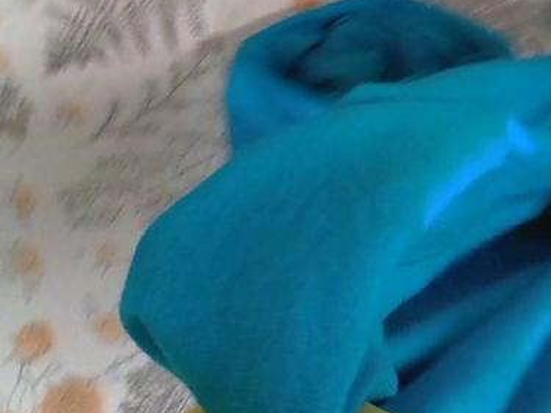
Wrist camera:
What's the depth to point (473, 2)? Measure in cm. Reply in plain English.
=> Point (473, 2) is at a depth of 44 centimeters.
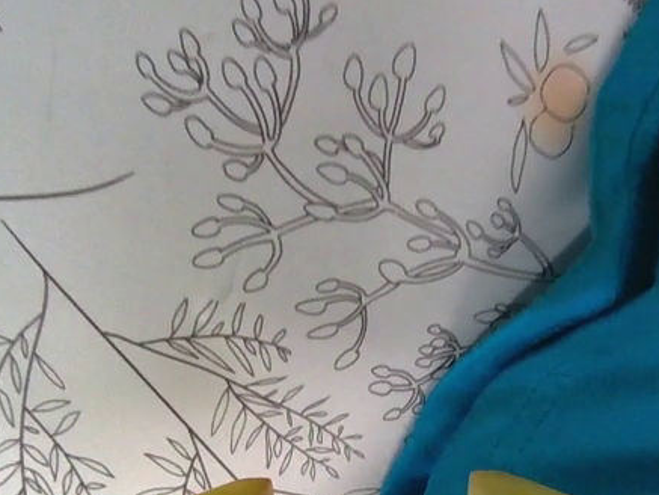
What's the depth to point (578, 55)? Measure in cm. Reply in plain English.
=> Point (578, 55) is at a depth of 11 centimeters.
